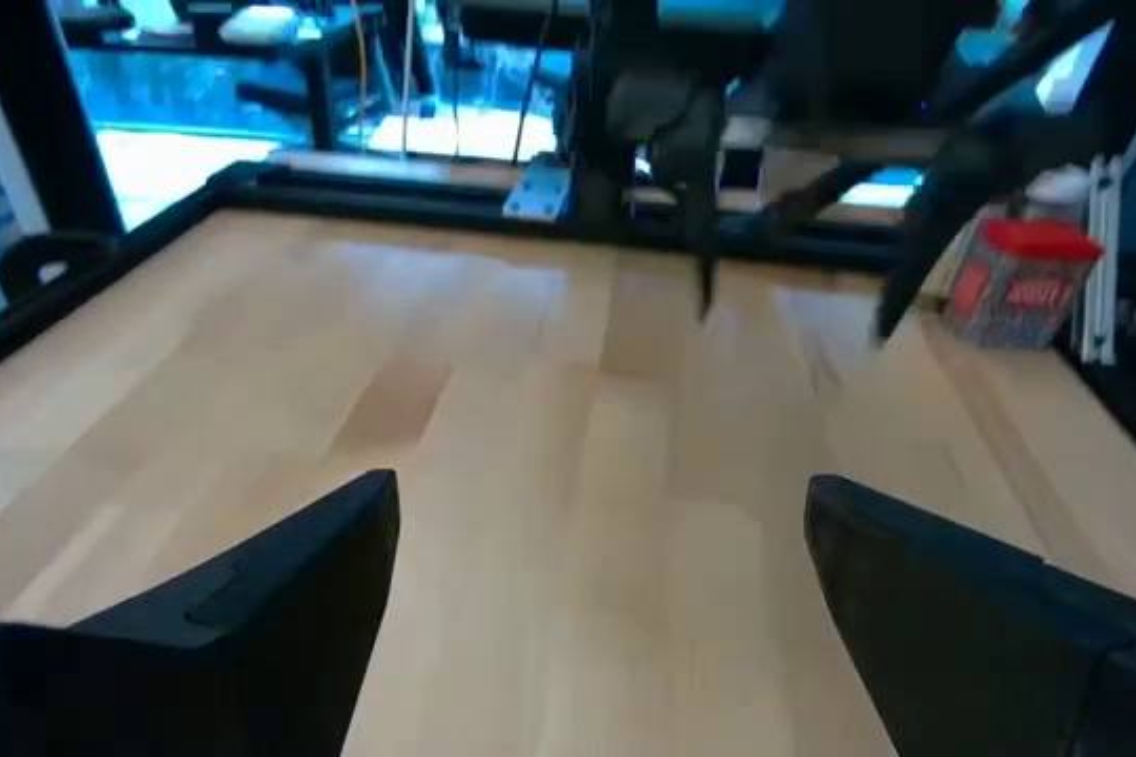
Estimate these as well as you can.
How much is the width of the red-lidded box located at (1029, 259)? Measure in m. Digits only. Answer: 0.079
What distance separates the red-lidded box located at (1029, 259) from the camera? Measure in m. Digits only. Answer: 0.457
